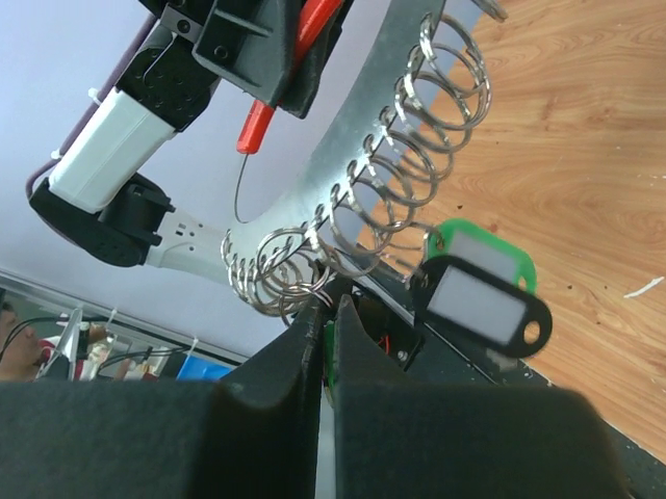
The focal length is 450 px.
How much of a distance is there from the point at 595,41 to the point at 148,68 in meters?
0.519

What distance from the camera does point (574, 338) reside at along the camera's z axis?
0.394 m

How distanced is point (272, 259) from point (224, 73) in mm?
92

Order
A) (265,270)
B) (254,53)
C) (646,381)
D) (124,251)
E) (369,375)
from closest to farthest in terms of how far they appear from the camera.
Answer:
(369,375) < (265,270) < (254,53) < (646,381) < (124,251)

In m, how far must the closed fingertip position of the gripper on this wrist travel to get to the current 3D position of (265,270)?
0.025

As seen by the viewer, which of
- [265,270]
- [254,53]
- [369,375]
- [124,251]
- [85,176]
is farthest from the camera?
[124,251]

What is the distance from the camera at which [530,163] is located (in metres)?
0.543

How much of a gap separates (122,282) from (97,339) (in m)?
0.111

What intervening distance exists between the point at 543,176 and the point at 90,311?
0.763m

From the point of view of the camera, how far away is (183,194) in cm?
81.7

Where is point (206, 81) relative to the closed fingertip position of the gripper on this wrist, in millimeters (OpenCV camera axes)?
(-88, -136, 165)

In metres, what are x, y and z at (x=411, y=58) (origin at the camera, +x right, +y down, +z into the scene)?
(0.019, -0.046, 0.107)

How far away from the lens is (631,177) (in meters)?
0.413

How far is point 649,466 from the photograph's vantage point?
0.307 meters

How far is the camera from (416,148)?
11.2 cm

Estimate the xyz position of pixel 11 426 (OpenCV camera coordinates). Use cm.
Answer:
(-2.3, 1.3, 3.3)

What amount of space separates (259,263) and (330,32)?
0.097 meters

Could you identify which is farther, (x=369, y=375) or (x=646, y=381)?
(x=646, y=381)

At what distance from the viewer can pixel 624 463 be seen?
12.71 inches

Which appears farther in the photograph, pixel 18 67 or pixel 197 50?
pixel 18 67

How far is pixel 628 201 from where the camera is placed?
15.96 inches

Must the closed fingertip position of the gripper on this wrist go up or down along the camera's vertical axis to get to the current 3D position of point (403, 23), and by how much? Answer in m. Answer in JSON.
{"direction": "up", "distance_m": 0.076}

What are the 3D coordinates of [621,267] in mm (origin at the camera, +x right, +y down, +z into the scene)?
(256, 16, 384)

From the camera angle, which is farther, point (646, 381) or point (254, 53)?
point (646, 381)

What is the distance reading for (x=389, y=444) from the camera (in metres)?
0.031

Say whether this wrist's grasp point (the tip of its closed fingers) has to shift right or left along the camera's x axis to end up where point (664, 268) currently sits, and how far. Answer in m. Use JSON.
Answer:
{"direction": "right", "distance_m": 0.271}
